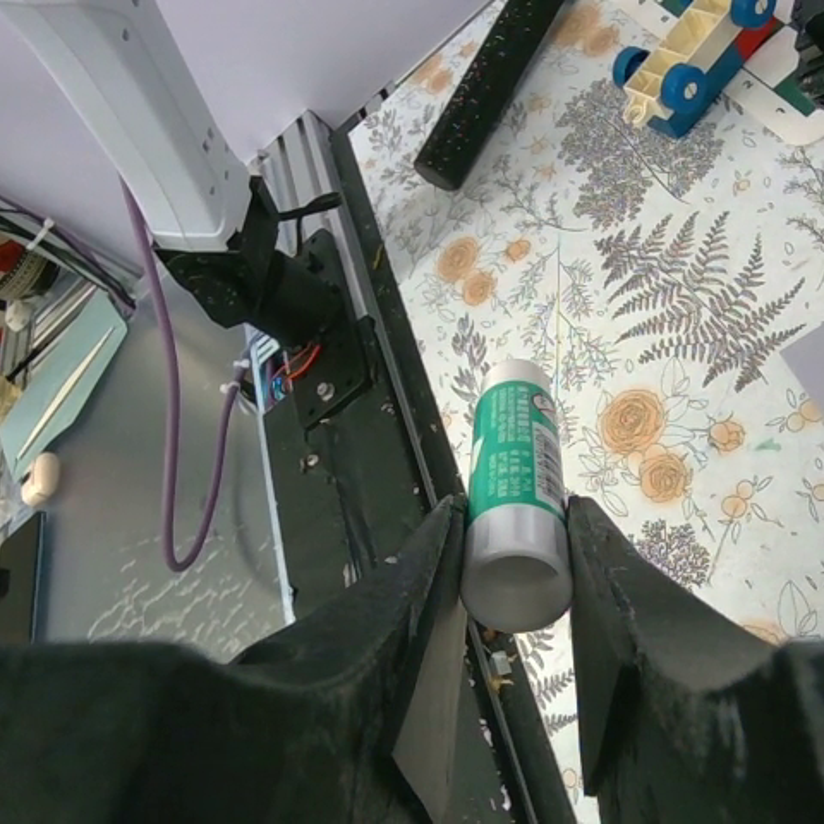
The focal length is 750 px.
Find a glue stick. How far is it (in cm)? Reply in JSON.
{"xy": [517, 553], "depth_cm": 12.3}
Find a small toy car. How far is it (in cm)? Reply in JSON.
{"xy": [673, 78], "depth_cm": 43.9}
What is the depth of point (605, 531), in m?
0.119
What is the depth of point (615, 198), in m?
0.496
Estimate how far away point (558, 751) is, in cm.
37.0
